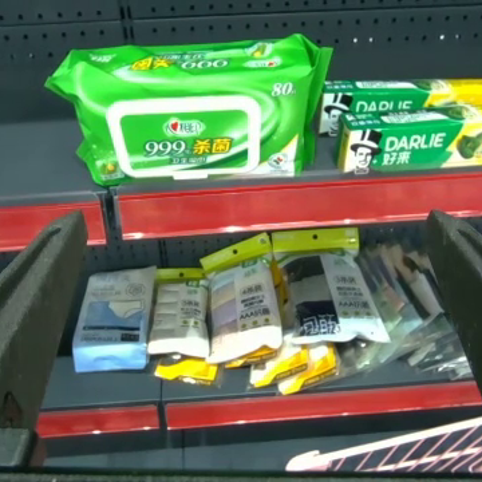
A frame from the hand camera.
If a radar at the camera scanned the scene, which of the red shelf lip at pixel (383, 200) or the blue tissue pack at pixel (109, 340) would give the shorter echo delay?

the red shelf lip

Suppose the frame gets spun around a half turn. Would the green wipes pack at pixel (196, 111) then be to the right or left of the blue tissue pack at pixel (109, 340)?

left

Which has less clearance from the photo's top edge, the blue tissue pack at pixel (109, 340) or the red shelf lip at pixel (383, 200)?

the red shelf lip

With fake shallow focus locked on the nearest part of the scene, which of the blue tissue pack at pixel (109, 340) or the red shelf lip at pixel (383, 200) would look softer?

the blue tissue pack

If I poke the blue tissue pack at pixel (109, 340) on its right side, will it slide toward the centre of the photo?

no

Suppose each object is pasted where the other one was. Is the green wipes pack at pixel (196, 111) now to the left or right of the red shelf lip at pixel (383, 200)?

right

